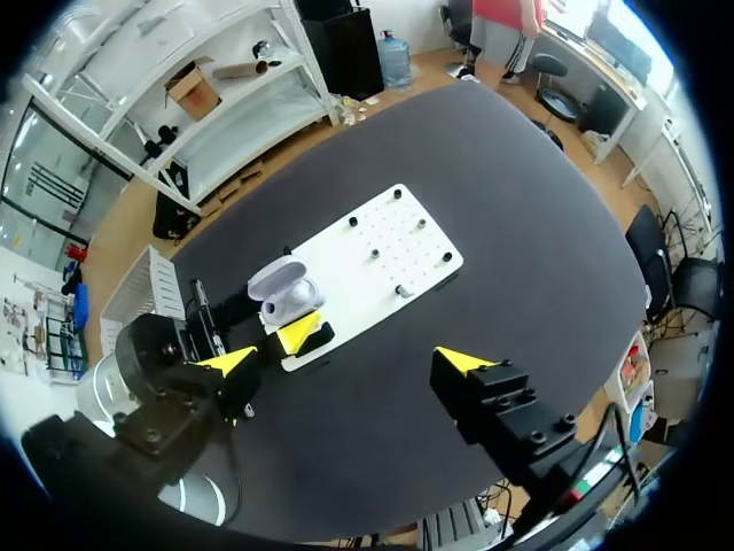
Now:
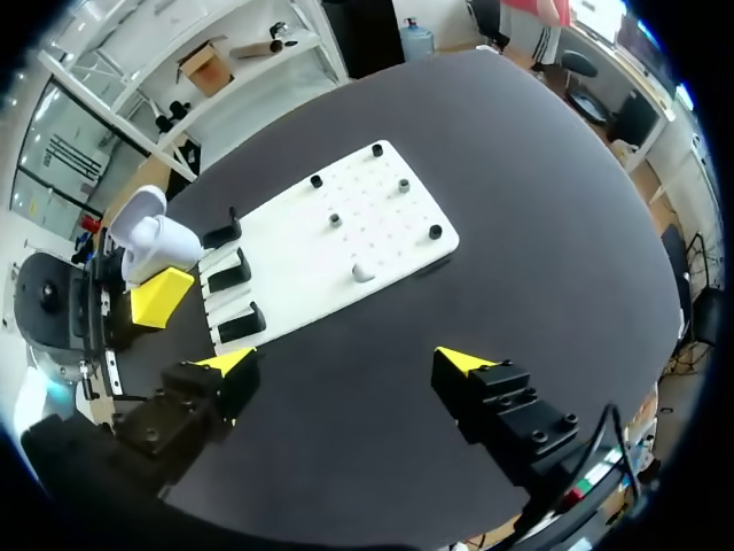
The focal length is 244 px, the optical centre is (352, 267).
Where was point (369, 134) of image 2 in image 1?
[386, 177]
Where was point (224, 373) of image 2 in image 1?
on the gripper
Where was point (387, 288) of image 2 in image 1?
[415, 300]
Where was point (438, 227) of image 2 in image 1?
[449, 254]
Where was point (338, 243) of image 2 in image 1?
[379, 270]
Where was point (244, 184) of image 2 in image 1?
[281, 221]
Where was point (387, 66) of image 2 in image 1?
[365, 79]
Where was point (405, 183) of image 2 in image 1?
[423, 221]
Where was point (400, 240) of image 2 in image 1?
[423, 264]
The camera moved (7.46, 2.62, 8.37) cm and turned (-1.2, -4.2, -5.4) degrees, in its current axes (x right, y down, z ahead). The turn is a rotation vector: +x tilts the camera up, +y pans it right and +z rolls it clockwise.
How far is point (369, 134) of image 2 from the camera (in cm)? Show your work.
In image 1: (386, 177)
Lens distortion: too large to triangulate
Depth by eye ≈ 28.6 cm
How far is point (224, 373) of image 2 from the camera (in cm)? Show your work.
In image 1: it moves with the camera, so can't triangulate
Depth by eye ≈ 7.2 cm
